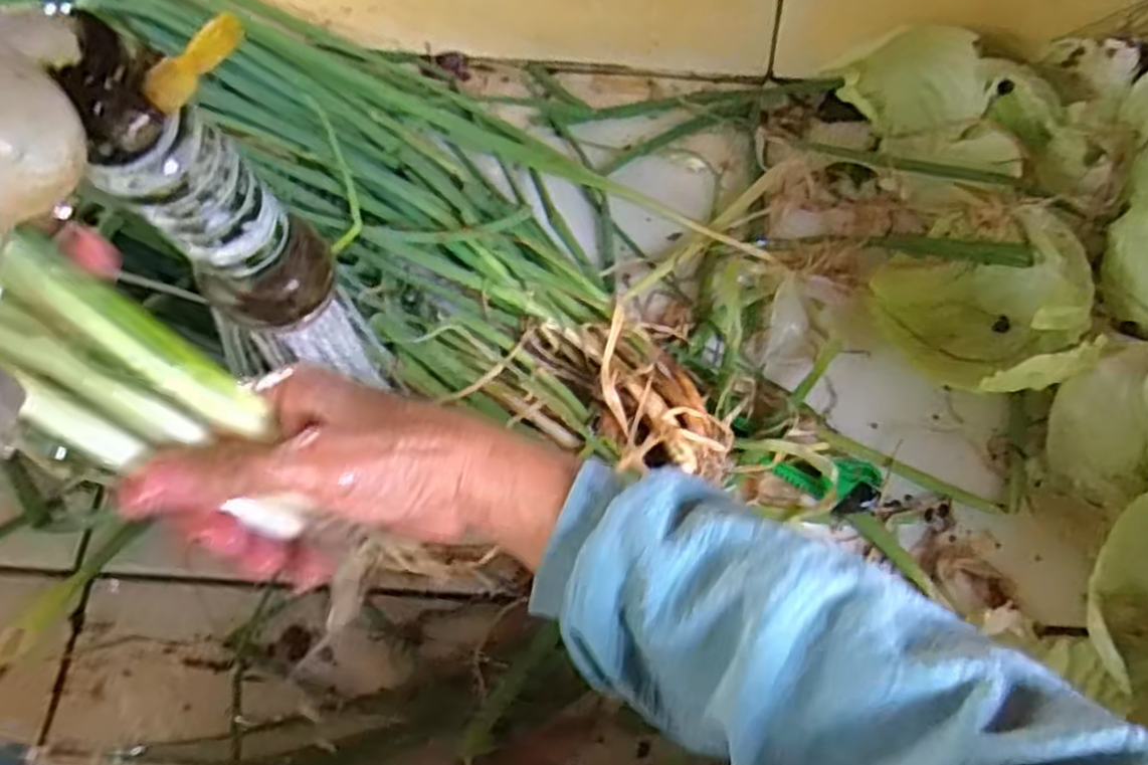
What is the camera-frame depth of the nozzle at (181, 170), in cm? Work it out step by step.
Edges: (55, 10), (313, 313)
True size across the view ≈ 10.5 cm
Size in the image = √((313 - 55)² + (313 - 10)²) = 398 px
Focal length ≈ 780 px
Depth = focal length · true size / size in the image = 780 · 10.5 / 398 = 20.6 cm
